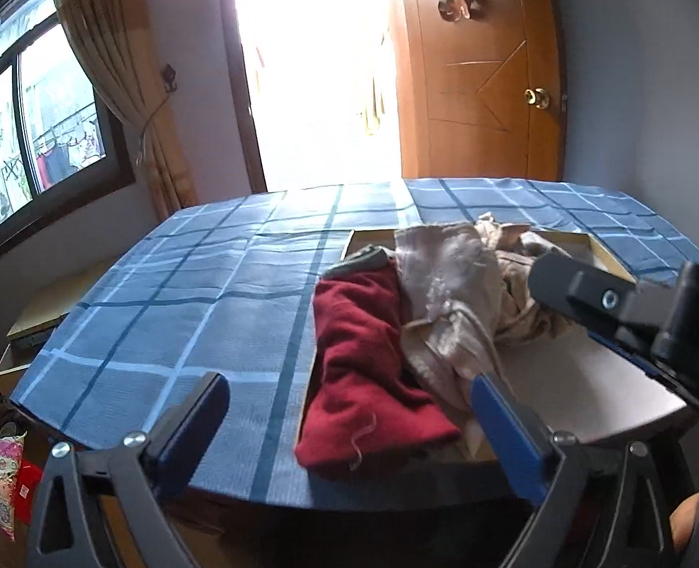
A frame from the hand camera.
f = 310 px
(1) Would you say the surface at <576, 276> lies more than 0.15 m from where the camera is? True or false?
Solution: false
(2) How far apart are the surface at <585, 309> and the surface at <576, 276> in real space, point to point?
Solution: 0.011 m
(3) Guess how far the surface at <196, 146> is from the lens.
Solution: 1.065 m
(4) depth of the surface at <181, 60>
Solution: 0.837 m
